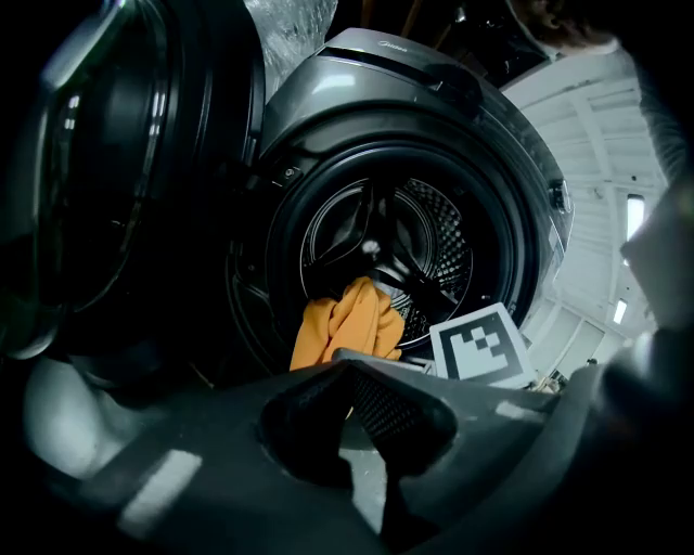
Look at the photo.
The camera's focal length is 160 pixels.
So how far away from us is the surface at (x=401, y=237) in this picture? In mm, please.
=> The surface at (x=401, y=237) has a depth from the camera of 614 mm.
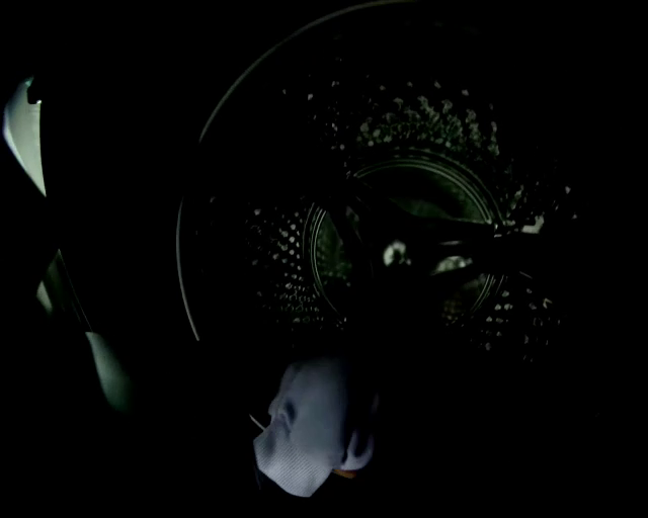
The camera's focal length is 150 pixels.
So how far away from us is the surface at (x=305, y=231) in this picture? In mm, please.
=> The surface at (x=305, y=231) has a depth from the camera of 417 mm.
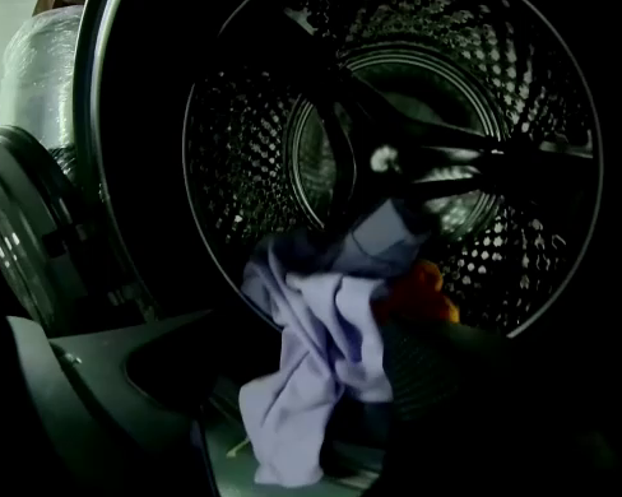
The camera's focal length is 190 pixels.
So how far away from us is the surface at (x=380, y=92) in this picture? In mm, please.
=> The surface at (x=380, y=92) has a depth from the camera of 326 mm.
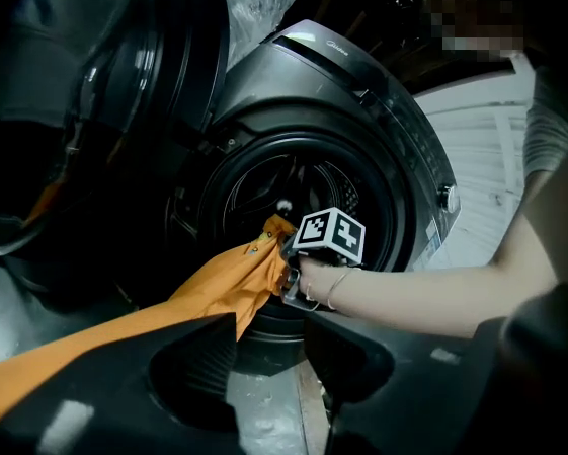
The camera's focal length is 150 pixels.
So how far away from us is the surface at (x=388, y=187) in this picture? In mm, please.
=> The surface at (x=388, y=187) has a depth from the camera of 254 mm.
